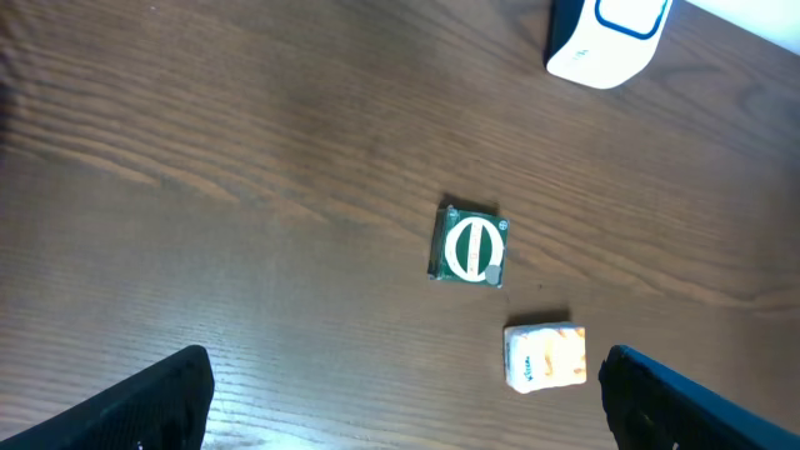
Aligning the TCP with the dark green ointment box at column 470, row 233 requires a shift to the right.
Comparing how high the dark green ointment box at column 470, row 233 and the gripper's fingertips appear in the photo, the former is higher.
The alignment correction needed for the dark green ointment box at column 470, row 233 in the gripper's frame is 2.3 inches right and 3.6 inches down.
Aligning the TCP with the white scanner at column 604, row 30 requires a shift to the right.
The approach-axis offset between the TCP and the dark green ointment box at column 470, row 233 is 9.8 inches.
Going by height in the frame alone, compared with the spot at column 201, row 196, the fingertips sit lower.
